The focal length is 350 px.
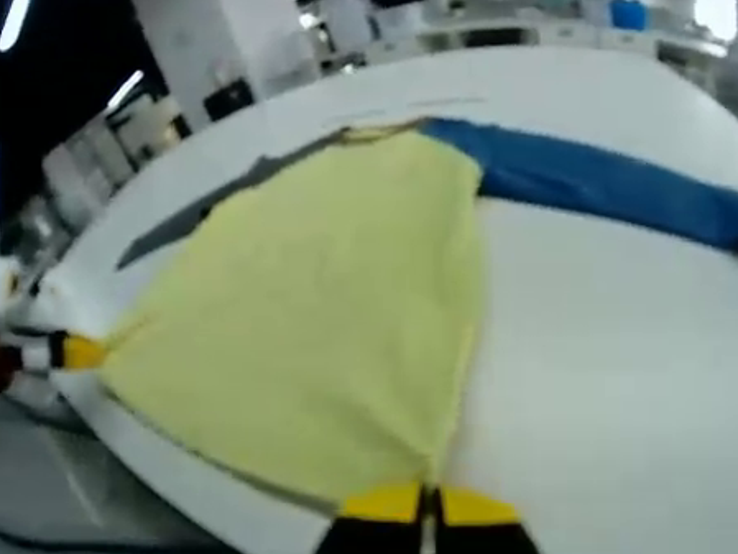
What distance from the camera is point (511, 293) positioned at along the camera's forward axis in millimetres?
184

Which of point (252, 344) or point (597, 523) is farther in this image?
point (252, 344)

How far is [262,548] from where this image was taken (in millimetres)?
125

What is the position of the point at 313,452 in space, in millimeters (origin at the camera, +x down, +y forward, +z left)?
(79, 143, 28)

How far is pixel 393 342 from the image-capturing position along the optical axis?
0.607 feet

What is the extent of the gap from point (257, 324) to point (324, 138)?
355mm

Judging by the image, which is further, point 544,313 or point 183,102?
point 183,102

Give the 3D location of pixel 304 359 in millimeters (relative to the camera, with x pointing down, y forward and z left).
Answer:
(48, 200, 39)

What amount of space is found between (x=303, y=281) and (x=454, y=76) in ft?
1.955

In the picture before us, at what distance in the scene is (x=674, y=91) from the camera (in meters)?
0.373

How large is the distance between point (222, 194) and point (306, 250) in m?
0.303

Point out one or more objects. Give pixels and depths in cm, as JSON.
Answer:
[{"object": "blue sleeve", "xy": [608, 186], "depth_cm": 22.6}]

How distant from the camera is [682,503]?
72 mm

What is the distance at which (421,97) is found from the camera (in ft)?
1.761

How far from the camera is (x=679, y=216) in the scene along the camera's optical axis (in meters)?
0.180

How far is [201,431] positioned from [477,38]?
342.3cm

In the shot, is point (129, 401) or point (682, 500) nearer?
point (682, 500)

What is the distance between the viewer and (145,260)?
1.501ft
